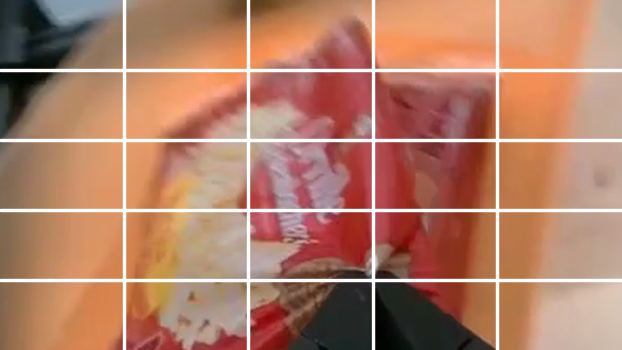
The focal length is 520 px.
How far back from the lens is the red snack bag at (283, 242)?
149 mm.

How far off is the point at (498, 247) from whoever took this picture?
198 mm.

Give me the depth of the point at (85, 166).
234 mm.

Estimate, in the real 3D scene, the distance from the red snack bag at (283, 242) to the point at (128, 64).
138 mm.

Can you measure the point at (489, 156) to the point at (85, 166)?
180 mm.

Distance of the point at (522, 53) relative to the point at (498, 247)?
107 mm.

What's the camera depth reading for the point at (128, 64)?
240 mm.

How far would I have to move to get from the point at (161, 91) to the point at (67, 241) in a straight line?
83 mm.

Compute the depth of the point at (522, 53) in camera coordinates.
252 mm.

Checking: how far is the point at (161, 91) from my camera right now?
254 mm.

